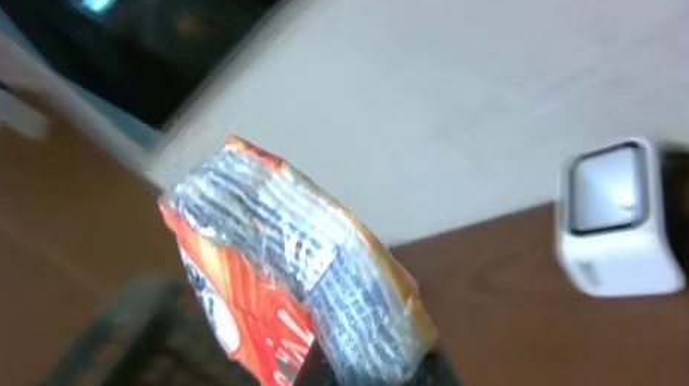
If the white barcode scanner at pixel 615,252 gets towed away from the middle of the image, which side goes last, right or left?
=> left
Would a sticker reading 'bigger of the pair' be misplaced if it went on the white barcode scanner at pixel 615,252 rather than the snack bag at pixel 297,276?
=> no
